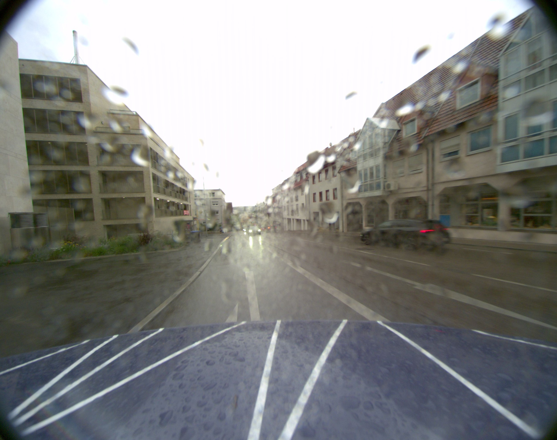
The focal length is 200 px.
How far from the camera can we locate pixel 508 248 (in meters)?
8.74

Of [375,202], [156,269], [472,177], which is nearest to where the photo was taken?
[156,269]

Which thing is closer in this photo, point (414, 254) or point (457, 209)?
point (414, 254)

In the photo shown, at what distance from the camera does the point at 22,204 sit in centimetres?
1256

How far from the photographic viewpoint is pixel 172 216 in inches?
1142

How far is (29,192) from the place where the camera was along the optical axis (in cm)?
1317

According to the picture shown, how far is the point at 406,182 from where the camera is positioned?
1466 centimetres

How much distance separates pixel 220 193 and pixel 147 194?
3976 centimetres

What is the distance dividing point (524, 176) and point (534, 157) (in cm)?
106

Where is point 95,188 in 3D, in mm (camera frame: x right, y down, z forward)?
(-19404, -3545, 20606)

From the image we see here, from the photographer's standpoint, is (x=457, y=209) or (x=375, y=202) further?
(x=375, y=202)

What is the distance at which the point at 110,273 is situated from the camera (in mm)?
7578

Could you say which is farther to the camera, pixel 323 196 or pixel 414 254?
pixel 323 196

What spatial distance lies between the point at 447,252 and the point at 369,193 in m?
9.95

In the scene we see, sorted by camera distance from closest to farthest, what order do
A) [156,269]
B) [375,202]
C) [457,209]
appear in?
[156,269] → [457,209] → [375,202]

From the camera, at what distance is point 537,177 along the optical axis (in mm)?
8705

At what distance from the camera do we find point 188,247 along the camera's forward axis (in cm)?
1450

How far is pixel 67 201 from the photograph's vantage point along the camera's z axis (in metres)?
20.2

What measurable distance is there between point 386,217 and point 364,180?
5.88 meters

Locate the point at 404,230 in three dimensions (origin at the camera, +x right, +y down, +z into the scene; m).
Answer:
(5.73, 0.38, 8.94)

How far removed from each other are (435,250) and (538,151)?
20.7 ft

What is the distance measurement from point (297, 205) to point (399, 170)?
76.8 feet

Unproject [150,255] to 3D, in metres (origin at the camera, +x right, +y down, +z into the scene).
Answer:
(-7.94, 2.08, 12.07)
